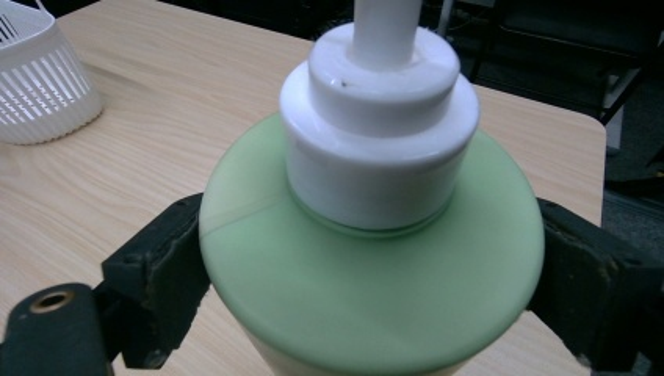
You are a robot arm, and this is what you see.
Question: Camera-to-white pump collar @ (381, 118) range?
Answer: The depth is 5.0cm.

Question: the depth at the spot at (647, 118)?
Answer: Maybe 132.9cm.

Question: In this picture, how far from the camera is the spot at (177, 121)?
Answer: It's roughly 38.6cm from the lens.

